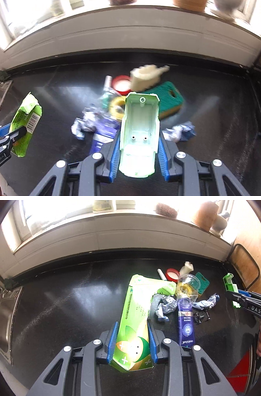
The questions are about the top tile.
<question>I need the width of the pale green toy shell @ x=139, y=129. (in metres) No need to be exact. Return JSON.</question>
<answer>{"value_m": 0.03}</answer>
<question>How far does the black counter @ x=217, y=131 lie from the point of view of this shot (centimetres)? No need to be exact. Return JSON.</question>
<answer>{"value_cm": 24}</answer>
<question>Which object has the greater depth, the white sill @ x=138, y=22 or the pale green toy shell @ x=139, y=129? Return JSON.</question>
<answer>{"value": "white sill"}</answer>
